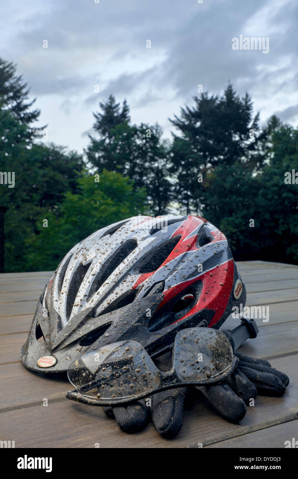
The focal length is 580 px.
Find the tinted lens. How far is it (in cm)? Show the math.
Location: (115, 373)
Edge pixels: (68, 375), (158, 372)
Size in pixels = √((158 − 68)² + (375 − 372)²) = 90 px
True size ≈ 7.5 cm
Depth = focal length × true size ÷ size in pixels = 580 × 7.5 ÷ 90 = 48.3 cm
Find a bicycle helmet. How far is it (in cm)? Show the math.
Location: (133, 289)
Edge pixels: (22, 347), (229, 251)
Size in pixels = √((229 − 22)² + (347 − 251)²) = 228 px
True size ≈ 24.0 cm
Depth = focal length × true size ÷ size in pixels = 580 × 24.0 ÷ 228 = 61.1 cm
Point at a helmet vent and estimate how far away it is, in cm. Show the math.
Location: (112, 265)
Edge pixels: (87, 300), (134, 238)
Size in pixels = √((134 − 87)² + (300 − 238)²) = 78 px
True size ≈ 8.6 cm
Depth = focal length × true size ÷ size in pixels = 580 × 8.6 ÷ 78 = 63.9 cm
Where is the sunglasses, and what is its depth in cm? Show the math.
Location: (144, 374)
Edge pixels: (72, 383), (231, 351)
Size in pixels = √((231 − 72)² + (383 − 351)²) = 162 px
True size ≈ 13.6 cm
Depth = focal length × true size ÷ size in pixels = 580 × 13.6 ÷ 162 = 48.7 cm
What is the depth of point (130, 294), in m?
0.597
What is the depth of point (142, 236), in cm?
67.3
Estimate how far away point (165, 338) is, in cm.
55.7
